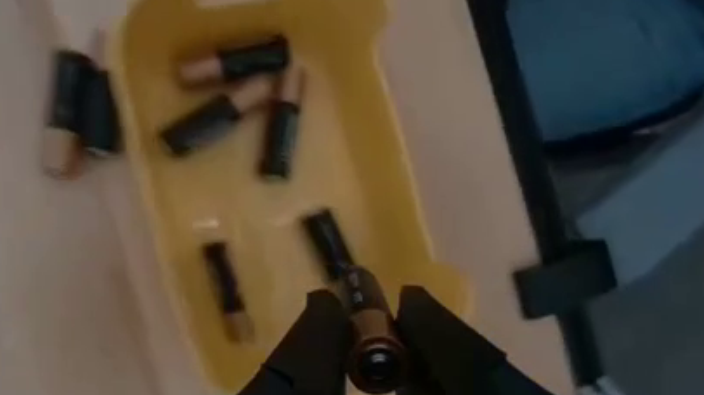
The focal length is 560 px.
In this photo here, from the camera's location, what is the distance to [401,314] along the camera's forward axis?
93 millimetres

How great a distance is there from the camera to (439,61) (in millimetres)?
290

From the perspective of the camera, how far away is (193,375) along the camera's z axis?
8.92 inches

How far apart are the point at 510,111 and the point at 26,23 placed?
231 millimetres

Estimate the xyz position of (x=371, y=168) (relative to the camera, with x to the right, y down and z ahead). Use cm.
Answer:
(0.8, -1.2, 25.2)

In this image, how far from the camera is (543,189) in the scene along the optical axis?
0.306 m

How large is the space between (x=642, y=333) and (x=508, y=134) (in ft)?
0.443

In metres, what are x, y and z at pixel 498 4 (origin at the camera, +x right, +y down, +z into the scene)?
(0.076, -0.101, 0.307)

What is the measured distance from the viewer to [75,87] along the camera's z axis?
0.694 feet

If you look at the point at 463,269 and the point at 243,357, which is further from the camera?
the point at 463,269

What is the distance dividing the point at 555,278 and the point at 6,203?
0.256m

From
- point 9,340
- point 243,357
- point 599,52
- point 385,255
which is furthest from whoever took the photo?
point 599,52

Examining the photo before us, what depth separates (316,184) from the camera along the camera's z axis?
25.6cm

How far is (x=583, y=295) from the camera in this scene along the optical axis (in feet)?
0.980

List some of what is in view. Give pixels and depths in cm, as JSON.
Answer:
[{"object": "small dark cylindrical battery", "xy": [366, 323], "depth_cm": 9.1}, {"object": "yellow plastic tray", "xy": [394, 201], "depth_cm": 24.6}]

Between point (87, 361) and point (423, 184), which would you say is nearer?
point (87, 361)

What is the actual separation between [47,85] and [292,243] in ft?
0.395

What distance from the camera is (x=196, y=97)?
239mm
